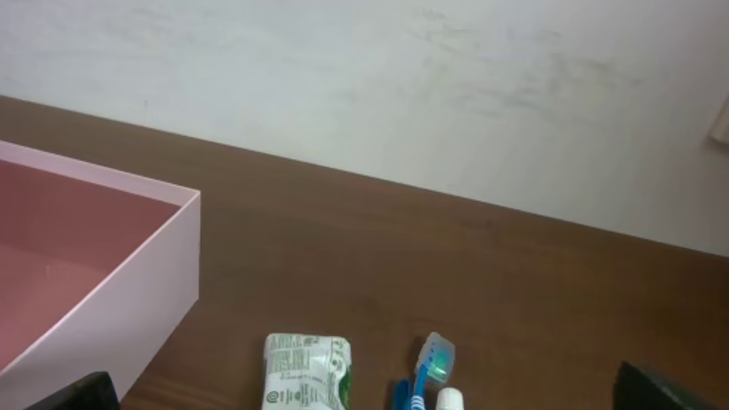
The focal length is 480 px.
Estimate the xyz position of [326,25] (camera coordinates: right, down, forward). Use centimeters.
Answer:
(-4.5, -20.8, 56.1)

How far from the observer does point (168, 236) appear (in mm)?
283

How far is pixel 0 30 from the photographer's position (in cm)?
60.4

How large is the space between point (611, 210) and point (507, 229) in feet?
0.51

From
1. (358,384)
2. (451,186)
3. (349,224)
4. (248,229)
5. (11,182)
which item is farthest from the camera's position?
(451,186)

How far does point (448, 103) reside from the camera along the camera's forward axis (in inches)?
23.10

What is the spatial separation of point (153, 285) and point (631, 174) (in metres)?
0.56

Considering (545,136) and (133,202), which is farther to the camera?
(545,136)

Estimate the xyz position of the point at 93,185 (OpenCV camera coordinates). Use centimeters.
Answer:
(-19.4, -1.4, 33.5)

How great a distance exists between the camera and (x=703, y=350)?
43.7cm

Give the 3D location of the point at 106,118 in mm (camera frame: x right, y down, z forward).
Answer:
(-352, -117, 641)

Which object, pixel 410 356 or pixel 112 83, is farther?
pixel 112 83

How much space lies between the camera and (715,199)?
605 mm

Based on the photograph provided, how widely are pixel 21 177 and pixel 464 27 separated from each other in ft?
1.49

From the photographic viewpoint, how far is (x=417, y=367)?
333 mm

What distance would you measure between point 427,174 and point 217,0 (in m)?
0.33

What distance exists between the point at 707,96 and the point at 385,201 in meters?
0.38

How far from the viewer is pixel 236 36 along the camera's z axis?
577 mm

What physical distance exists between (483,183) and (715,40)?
285mm

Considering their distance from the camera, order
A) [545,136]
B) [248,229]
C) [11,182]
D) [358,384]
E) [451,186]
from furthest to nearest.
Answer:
[451,186], [545,136], [248,229], [11,182], [358,384]

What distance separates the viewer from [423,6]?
21.36 inches

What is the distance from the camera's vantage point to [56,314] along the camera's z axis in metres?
0.32
